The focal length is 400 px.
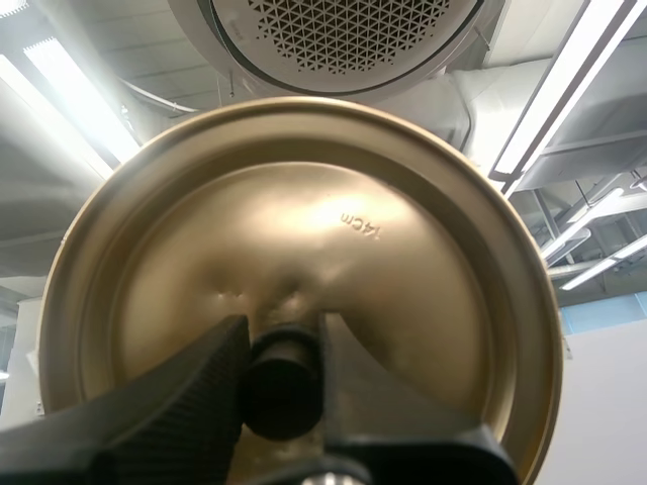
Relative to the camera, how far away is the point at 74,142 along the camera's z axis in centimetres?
147.9

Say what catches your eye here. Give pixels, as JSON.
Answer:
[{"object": "lid", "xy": [303, 221]}]

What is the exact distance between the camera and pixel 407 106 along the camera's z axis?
76.31 inches

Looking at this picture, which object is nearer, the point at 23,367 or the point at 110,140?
the point at 110,140

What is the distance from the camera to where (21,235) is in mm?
2293

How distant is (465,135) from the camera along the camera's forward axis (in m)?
2.00

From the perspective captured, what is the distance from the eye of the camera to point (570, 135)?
216.8cm

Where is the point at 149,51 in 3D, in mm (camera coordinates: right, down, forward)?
(-888, -933, 1905)

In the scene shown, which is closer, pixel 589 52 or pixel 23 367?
pixel 589 52

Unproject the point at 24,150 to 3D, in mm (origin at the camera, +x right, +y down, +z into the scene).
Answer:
(-1370, -410, 1743)

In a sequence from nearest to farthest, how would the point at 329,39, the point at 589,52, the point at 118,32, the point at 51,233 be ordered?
the point at 329,39
the point at 589,52
the point at 118,32
the point at 51,233

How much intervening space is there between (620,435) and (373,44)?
22.26 inches

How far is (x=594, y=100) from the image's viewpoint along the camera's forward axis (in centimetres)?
194.4

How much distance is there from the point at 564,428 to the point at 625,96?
2.11 m

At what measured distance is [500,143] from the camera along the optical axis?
213.5cm

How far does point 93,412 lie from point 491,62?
2.42 metres

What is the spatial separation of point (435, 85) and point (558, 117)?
2.015ft

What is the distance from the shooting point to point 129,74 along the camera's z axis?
78.46 inches
